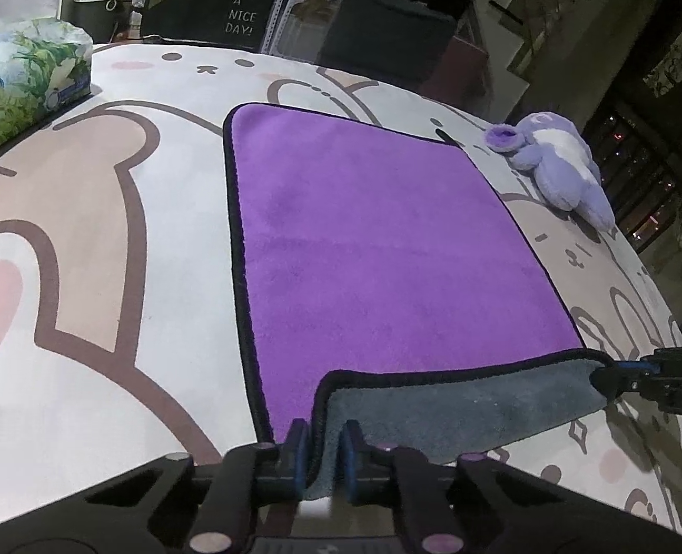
Q1. depth of the surface at (658, 340)
A1. About 417 mm from the camera.

Q2. Is it the surface at (581, 300) or the surface at (543, 211) that's farther from the camera?
A2. The surface at (543, 211), I'd say.

Q3. From the camera's point of view, is the surface at (433, 334) more than 500 mm away? (yes/no)
A3. no

Q4. From where this photo was taken, how far away is the surface at (609, 284)?
A4. I'd say 433 mm.

Q5. Which is nearest the camera out of the surface at (618, 339) and the surface at (640, 238)?
A5. It looks like the surface at (618, 339) is nearer.

